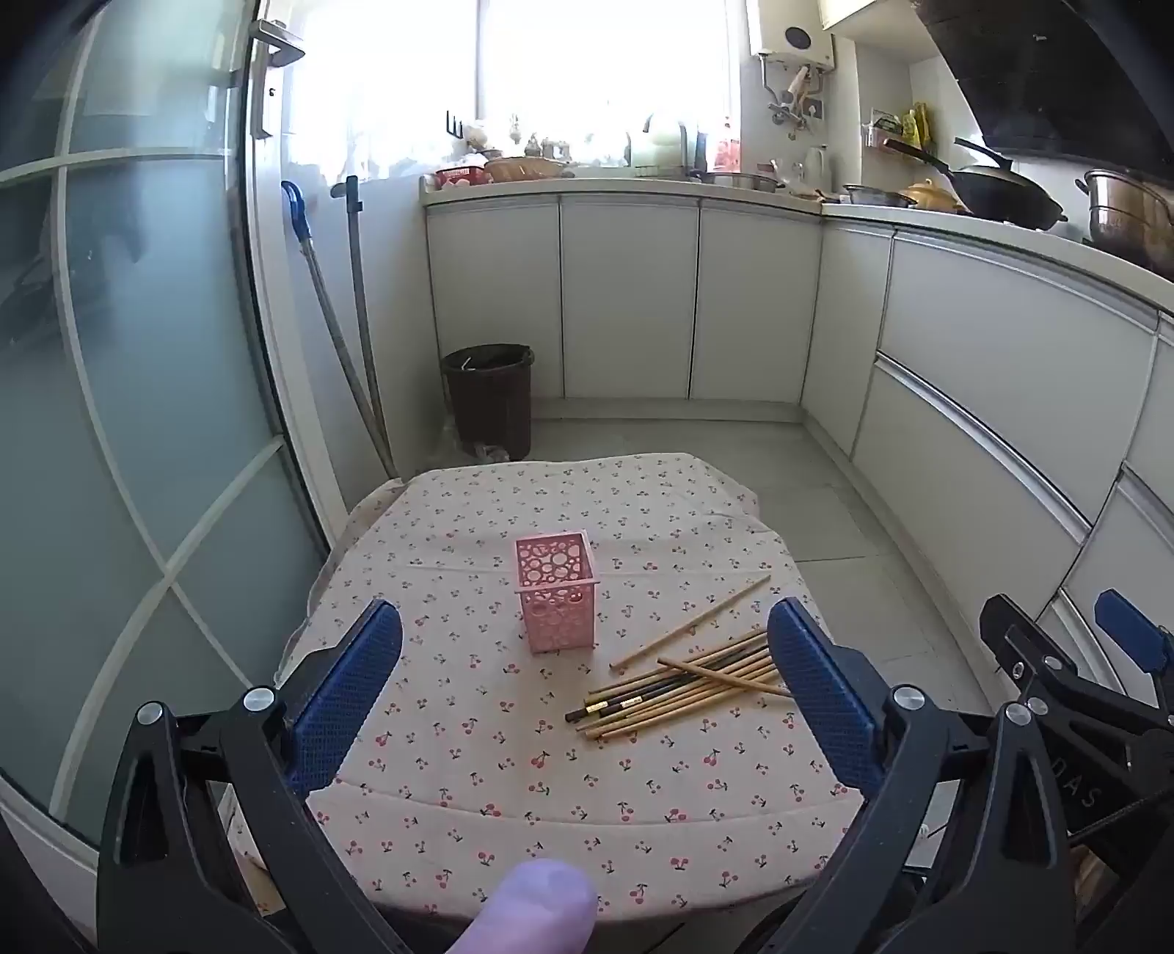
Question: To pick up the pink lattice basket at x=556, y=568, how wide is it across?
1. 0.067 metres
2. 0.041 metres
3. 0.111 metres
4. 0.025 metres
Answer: 1. 0.067 metres

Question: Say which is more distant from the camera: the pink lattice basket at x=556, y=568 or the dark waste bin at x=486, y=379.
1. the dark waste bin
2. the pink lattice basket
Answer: 1. the dark waste bin

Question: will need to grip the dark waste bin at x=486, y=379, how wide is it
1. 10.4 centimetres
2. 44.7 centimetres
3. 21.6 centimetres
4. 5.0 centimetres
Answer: 3. 21.6 centimetres

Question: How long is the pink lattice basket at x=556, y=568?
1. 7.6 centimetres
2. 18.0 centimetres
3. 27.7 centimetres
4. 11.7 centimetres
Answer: 4. 11.7 centimetres

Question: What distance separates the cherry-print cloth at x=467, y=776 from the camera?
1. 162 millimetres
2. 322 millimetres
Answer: 2. 322 millimetres

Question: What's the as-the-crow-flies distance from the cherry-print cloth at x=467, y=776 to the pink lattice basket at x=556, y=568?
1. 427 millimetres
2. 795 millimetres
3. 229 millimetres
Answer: 3. 229 millimetres

